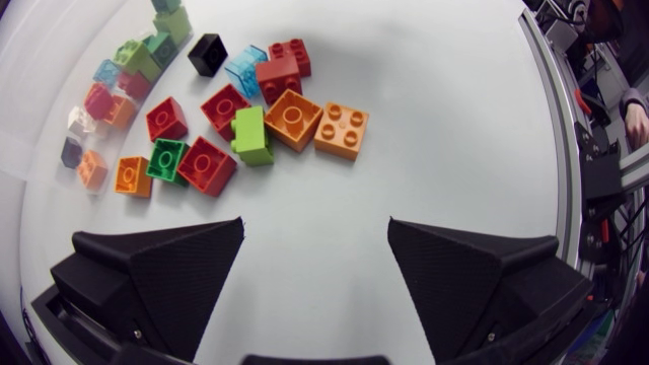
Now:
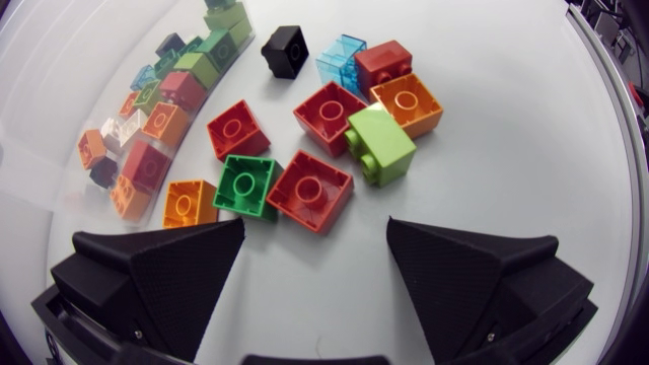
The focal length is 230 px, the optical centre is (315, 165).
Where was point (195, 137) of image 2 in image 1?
[139, 122]
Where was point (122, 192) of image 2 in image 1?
[86, 166]
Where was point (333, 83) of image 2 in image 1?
[230, 86]
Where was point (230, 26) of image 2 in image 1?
[172, 30]
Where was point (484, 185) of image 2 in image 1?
[344, 168]
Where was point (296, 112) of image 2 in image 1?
[202, 107]
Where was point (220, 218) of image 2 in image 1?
[153, 184]
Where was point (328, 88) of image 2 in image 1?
[225, 90]
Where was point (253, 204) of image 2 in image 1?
[170, 173]
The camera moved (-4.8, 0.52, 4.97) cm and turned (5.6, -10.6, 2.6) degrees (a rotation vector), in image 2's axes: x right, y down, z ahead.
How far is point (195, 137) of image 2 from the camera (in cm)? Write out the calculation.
Match in image 1: (139, 122)
Lens distortion: too large to triangulate
Depth: about 17.2 cm
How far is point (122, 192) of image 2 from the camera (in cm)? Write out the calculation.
Match in image 1: (86, 166)
Lens distortion: too large to triangulate
Depth: about 12.2 cm
